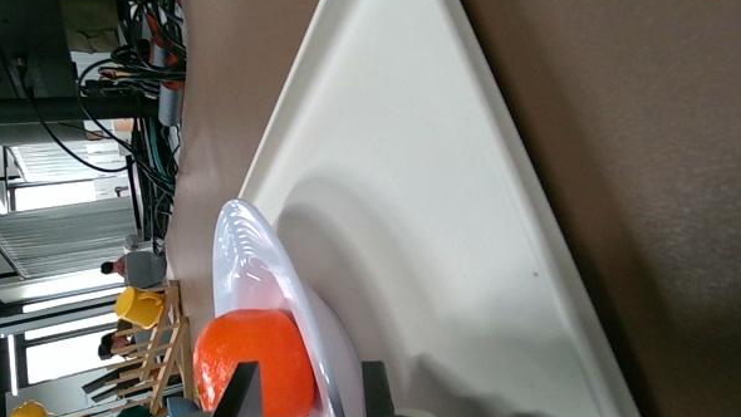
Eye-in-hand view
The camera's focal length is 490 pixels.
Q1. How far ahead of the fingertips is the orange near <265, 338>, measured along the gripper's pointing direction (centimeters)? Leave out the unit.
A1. 8.4

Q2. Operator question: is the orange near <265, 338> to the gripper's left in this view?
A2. yes

